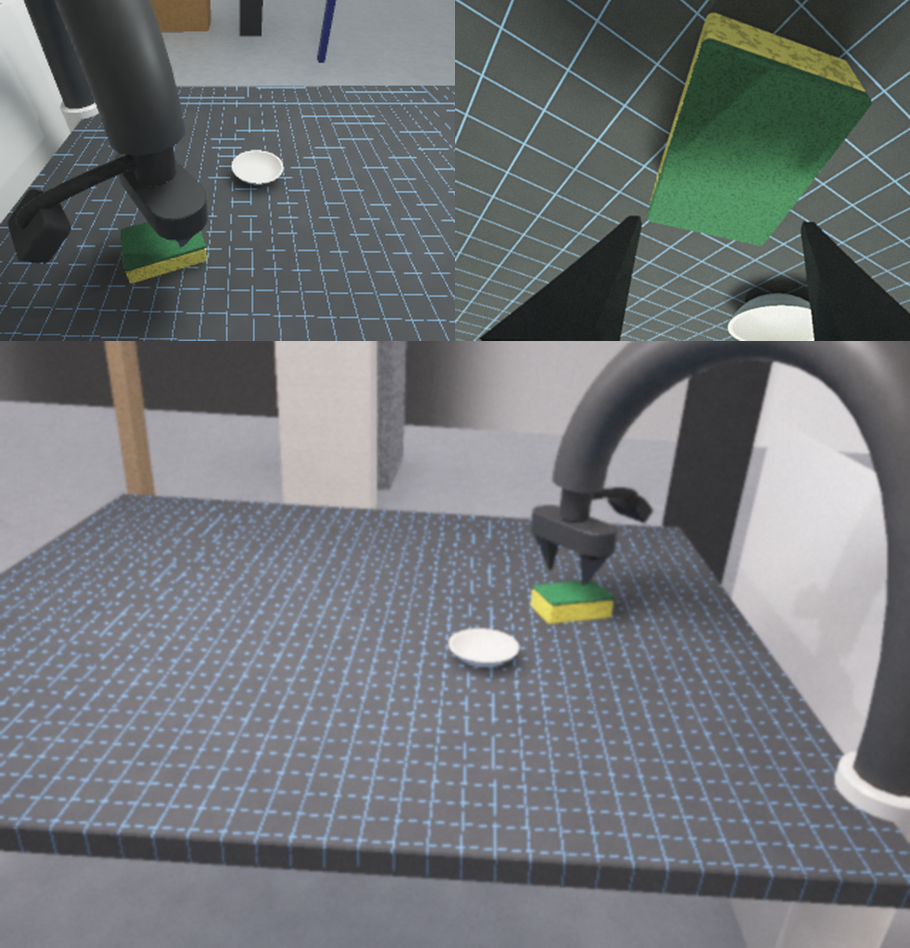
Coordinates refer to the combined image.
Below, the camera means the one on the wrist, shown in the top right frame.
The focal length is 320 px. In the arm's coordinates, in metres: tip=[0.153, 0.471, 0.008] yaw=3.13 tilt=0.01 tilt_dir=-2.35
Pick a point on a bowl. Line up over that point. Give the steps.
Bowl: pixel (773, 319)
Spot straight below the gripper: (722, 185)
Offset right in the image: about 0.050 m
Offset up in the image: about -0.209 m
Image right, in the arm's axes = (cos(yaw), sin(yaw)) = (cos(3.13), sin(3.13)) = (-1.000, 0.012)
Image up, in the arm's axes = (-sin(yaw), cos(yaw)) = (-0.012, -1.000)
Move = offset right * image right + offset up * image up = 0.050 * (-1.000, 0.012) + (-0.209) * (-0.012, -1.000) = (-0.047, 0.210) m
New position = tip + move = (0.153, 0.471) + (-0.047, 0.210) = (0.106, 0.681) m
Distance to move = sqrt((-0.047)^2 + 0.210^2) = 0.215 m
Lined up to begin with (within 0.02 m)? 0.215 >= 0.02, so no
